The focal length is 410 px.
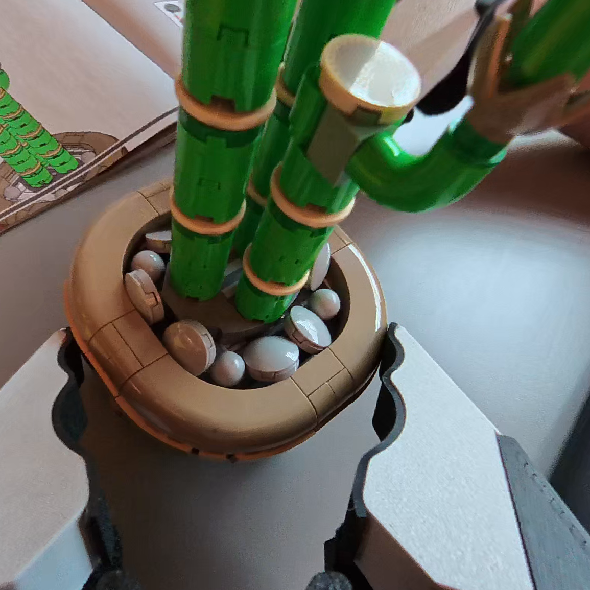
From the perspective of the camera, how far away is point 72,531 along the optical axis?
57 millimetres

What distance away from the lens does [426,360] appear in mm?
114

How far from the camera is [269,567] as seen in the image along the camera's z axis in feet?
0.435

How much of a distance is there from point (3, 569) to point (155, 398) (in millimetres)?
52

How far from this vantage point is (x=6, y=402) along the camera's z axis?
3.28 inches

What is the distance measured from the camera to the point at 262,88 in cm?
7.3

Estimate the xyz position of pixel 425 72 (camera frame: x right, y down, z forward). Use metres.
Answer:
(0.035, -0.061, 0.136)

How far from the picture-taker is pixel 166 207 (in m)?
0.132

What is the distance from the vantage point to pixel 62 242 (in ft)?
0.565

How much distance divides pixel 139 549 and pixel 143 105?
21.3cm

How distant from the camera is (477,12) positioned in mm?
138

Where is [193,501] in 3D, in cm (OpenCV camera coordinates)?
(-3.7, 7.5, 13.5)

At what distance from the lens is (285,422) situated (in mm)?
109

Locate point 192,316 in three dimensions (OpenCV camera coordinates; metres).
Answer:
(-0.030, 0.007, 0.114)
